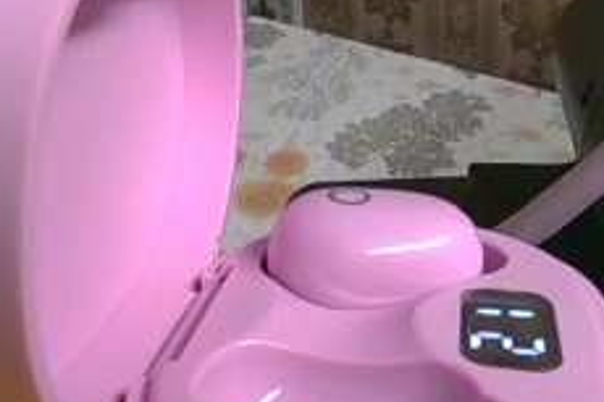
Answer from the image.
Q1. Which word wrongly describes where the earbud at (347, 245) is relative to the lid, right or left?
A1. left

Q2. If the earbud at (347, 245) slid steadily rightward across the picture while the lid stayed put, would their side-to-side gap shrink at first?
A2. no

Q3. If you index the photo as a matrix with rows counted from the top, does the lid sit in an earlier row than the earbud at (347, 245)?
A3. yes

